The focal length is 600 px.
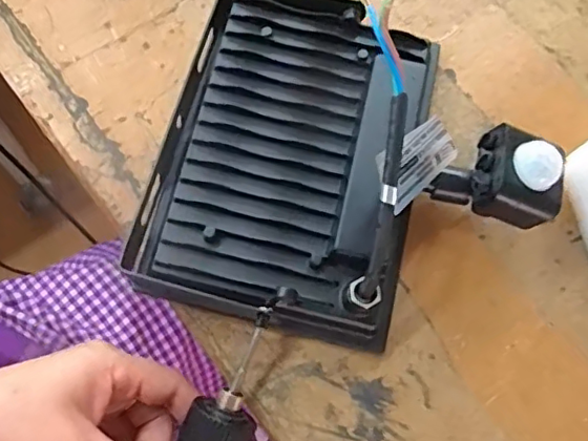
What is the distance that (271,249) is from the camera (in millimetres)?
295

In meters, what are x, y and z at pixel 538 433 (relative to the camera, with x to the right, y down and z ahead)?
(0.119, 0.105, 0.297)

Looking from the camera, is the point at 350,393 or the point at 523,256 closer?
the point at 350,393

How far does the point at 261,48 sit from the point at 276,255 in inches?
4.64

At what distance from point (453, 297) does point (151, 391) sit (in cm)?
16.1

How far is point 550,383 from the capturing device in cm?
30.6

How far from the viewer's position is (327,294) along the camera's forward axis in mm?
290

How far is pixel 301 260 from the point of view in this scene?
29.4 centimetres

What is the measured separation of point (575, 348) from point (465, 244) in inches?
2.99

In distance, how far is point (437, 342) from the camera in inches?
12.18

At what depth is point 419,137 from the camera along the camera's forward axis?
0.301 metres

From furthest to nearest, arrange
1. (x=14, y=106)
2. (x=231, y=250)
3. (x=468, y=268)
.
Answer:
(x=14, y=106) > (x=468, y=268) > (x=231, y=250)

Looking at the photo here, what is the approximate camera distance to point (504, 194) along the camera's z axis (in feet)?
0.935

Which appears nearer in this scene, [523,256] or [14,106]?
[523,256]

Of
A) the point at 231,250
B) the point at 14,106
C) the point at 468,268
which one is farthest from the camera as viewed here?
the point at 14,106

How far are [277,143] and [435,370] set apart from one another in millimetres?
143

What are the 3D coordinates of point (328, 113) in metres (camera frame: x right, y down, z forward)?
(0.017, -0.056, 0.326)

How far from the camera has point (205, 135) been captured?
0.313 m

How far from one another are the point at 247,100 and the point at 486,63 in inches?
5.87

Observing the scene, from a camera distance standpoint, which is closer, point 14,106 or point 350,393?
point 350,393

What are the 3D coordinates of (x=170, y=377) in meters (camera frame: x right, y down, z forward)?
(-0.061, 0.078, 0.286)

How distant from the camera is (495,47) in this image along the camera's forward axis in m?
0.374
